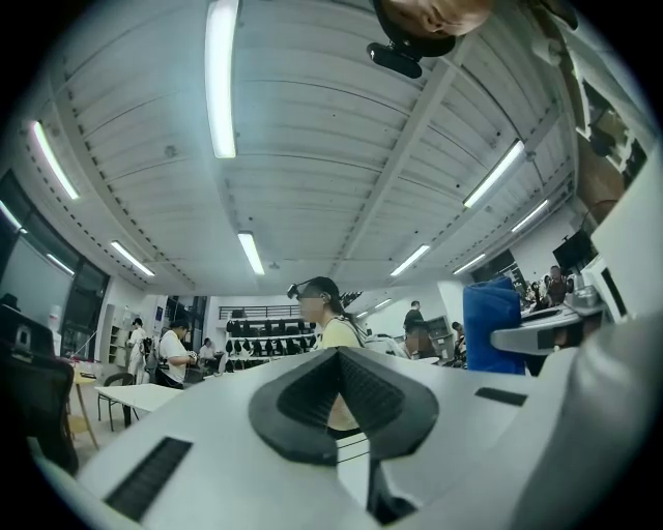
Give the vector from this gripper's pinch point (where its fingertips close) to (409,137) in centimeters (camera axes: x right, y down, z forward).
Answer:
(73.4, -133.8, 104.3)

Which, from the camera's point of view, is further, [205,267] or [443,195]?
[205,267]

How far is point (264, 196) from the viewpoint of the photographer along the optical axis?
173.7 centimetres

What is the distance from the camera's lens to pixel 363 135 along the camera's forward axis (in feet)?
4.124

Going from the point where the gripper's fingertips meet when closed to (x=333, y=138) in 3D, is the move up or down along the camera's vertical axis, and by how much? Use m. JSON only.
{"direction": "up", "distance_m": 1.341}

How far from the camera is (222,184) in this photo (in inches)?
53.97

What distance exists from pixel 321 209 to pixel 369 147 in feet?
3.294

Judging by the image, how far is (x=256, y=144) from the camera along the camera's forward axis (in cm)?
117.9

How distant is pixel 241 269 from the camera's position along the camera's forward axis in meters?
3.075

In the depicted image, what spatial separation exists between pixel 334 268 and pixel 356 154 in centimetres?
251.1

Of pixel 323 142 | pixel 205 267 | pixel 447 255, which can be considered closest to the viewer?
pixel 323 142

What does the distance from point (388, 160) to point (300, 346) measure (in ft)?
11.747

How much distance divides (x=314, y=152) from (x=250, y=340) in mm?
3443

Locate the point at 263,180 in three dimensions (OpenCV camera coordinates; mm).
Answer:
(-791, -1010, 1549)

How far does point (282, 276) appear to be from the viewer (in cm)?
370.1

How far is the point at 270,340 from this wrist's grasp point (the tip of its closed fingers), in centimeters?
351.1

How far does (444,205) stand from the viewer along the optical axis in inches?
86.42

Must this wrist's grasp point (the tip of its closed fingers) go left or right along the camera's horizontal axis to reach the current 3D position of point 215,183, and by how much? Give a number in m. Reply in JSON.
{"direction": "left", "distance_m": 1.197}

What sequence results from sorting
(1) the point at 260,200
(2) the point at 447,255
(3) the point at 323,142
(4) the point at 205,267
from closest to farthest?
(3) the point at 323,142, (1) the point at 260,200, (4) the point at 205,267, (2) the point at 447,255

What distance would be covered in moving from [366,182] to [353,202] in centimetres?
33.2

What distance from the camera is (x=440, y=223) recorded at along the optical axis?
2.596 m

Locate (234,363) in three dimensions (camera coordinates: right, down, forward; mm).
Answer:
(-1992, 1924, 2556)

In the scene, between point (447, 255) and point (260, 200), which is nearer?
point (260, 200)

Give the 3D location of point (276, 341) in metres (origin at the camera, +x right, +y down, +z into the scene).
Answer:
(-1.217, 1.542, 3.044)

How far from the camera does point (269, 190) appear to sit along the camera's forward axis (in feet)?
5.537

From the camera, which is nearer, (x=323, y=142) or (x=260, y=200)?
(x=323, y=142)

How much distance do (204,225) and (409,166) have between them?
291.5cm
